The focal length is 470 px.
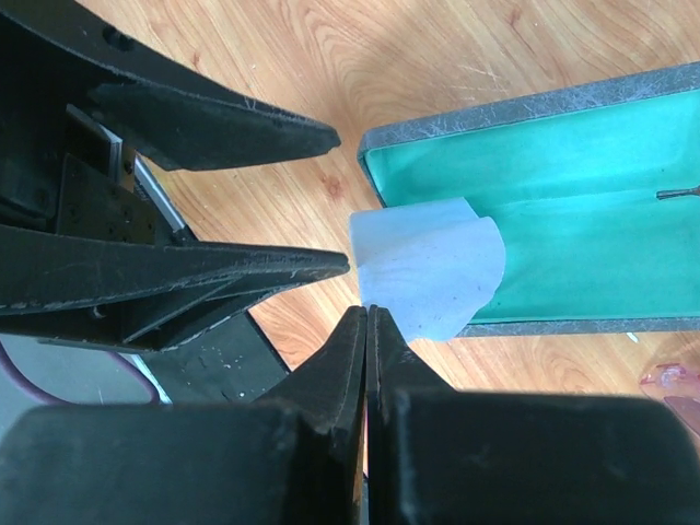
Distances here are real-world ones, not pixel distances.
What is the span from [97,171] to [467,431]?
0.548ft

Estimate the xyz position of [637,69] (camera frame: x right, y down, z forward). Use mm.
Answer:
(144, -97, 227)

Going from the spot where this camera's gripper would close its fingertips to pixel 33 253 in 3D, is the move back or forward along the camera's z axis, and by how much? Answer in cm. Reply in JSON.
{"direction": "back", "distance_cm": 3.8}

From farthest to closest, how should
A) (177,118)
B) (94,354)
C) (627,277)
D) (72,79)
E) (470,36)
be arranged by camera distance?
(94,354) → (470,36) → (627,277) → (177,118) → (72,79)

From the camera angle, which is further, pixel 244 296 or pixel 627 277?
pixel 627 277

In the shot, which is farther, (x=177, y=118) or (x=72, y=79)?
(x=177, y=118)

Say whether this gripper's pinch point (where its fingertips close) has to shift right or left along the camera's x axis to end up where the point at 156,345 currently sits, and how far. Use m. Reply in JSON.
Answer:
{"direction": "left", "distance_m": 0.070}

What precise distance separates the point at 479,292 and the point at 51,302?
0.455 ft

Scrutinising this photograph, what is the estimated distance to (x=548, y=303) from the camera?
228mm

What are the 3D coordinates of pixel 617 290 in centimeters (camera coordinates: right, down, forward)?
(12.7, 1.3, 21.7)

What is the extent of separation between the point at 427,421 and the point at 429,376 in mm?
57

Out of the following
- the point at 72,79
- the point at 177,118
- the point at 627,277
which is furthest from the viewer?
the point at 627,277

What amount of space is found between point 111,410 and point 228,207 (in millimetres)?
319

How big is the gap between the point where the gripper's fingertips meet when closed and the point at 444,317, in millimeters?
40

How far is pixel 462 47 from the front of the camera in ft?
0.840

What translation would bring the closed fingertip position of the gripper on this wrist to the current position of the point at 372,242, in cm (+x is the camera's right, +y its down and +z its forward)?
(1.0, -2.5, 4.4)

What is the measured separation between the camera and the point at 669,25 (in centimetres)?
21.8

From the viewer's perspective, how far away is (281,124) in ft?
0.549

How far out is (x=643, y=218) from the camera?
228mm

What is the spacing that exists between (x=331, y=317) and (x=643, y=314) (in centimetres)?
19.3

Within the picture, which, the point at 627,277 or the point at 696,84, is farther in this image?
the point at 627,277

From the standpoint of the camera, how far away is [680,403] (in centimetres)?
23.9

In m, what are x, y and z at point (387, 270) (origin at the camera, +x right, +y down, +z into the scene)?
(0.014, 0.003, 0.170)

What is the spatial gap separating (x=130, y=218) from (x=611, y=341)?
0.256 meters

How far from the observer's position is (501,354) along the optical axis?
11.45 inches

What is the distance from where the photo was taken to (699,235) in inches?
8.40

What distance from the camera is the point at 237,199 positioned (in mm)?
337
